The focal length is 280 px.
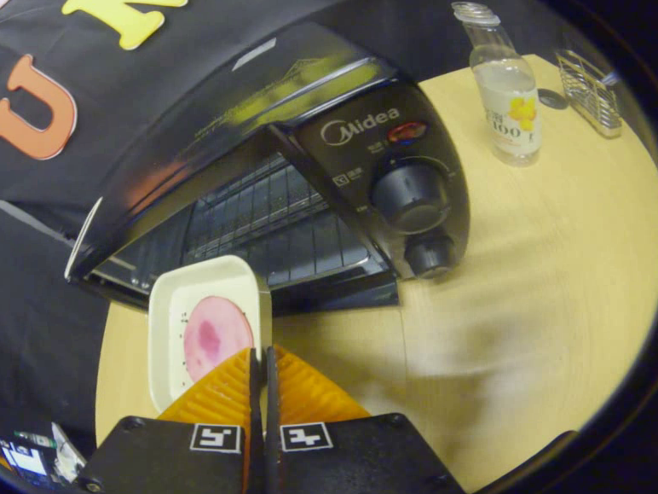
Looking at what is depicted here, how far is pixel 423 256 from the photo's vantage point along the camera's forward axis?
6.90 inches

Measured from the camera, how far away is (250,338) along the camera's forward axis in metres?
0.148

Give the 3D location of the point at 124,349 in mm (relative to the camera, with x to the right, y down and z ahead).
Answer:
(-463, 288, 477)

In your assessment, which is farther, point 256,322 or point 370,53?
point 256,322

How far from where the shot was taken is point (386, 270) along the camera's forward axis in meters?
0.225

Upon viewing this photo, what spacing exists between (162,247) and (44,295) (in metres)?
0.814

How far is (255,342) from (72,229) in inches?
31.73

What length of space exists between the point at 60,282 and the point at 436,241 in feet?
3.369

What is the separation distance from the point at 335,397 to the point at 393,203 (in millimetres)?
93

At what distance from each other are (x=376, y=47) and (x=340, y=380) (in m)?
0.573

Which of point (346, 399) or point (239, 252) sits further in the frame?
point (239, 252)

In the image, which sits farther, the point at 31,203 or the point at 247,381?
the point at 31,203

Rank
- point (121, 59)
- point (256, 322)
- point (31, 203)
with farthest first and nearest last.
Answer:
point (31, 203)
point (121, 59)
point (256, 322)

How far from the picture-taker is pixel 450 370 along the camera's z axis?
191mm

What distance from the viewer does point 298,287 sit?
255 millimetres

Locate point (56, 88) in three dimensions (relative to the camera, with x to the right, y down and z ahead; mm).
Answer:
(-530, -395, 255)

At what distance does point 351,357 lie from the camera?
0.238m

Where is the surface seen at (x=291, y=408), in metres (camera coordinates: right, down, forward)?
(-0.009, 0.067, 0.085)

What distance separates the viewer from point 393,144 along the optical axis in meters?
0.102

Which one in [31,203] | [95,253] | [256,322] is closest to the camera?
[256,322]

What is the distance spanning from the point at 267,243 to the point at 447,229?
202 mm

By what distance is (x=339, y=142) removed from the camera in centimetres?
9.9

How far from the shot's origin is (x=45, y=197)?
0.433 meters
